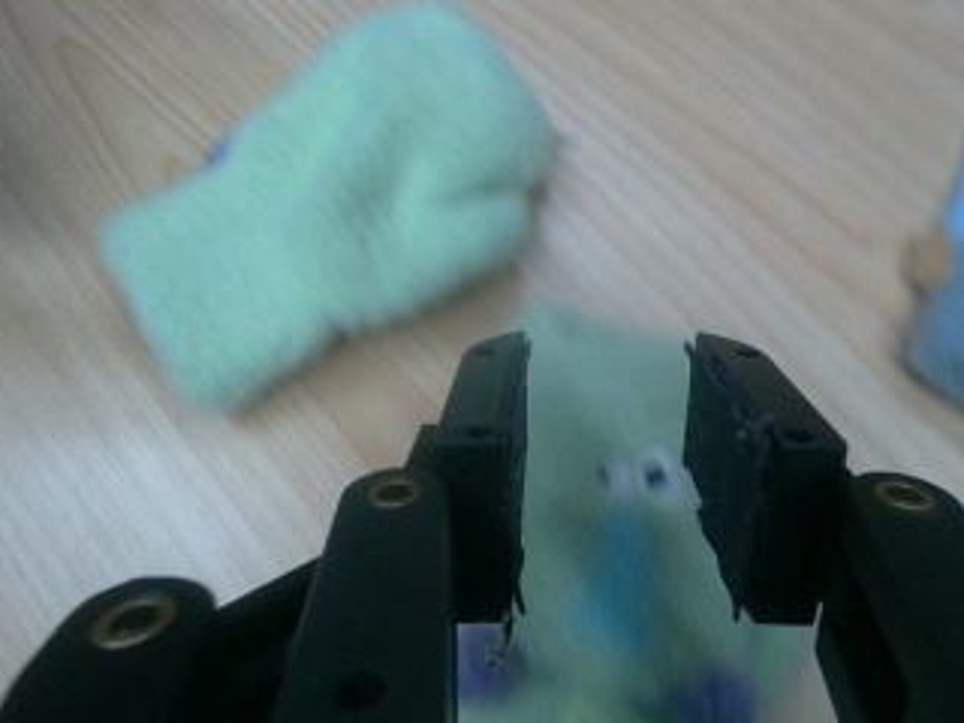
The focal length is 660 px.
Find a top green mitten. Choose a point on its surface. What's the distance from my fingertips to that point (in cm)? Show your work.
Where the fingertips would meet: pixel (596, 399), depth ≈ 11.2 cm
Top green mitten: pixel (359, 203), depth ≈ 15.2 cm
Ahead = object depth − fingertip depth = 15.2 − 11.2 = 4.0 cm
Right of the fingertips ≈ -5.2 cm
Down from the fingertips ≈ -4.3 cm
Total distance = √(ahead² + right² + down²) = √(4.0² + (-5.2)² + (-4.3)²) = 7.8 cm
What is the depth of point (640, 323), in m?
0.17
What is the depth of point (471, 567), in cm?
7.5
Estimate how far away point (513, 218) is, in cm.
15.1
